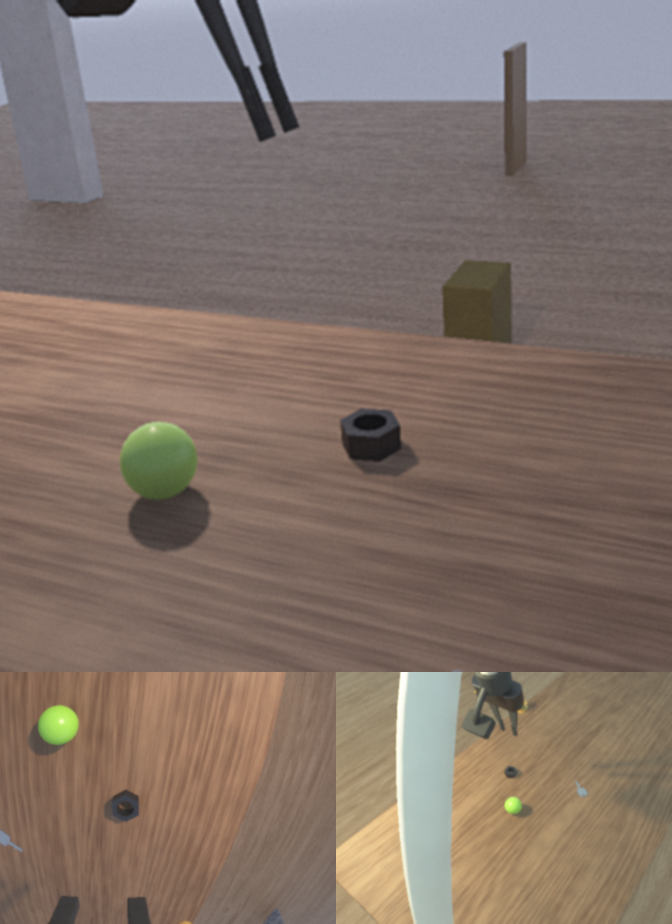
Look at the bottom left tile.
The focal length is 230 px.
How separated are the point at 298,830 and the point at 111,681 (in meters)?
1.275

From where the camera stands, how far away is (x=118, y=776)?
0.886 ft

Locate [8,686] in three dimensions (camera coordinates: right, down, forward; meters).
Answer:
(-0.175, -0.143, 0.204)

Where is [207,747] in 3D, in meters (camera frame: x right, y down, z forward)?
(0.047, -0.060, 0.264)

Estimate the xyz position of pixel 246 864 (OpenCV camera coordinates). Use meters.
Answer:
(0.469, 0.361, 1.247)

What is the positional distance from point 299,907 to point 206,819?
5.814ft

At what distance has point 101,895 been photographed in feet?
1.171

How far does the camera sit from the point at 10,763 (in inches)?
9.64

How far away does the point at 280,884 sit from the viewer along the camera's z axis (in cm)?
135.9

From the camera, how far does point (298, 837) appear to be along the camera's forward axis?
3.911 ft

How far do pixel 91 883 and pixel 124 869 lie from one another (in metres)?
0.066

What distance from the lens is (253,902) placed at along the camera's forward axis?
141.2 cm

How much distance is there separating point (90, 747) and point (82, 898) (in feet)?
0.880

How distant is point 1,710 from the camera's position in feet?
0.704

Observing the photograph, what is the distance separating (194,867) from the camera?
0.341m

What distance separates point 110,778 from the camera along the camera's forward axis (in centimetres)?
27.0
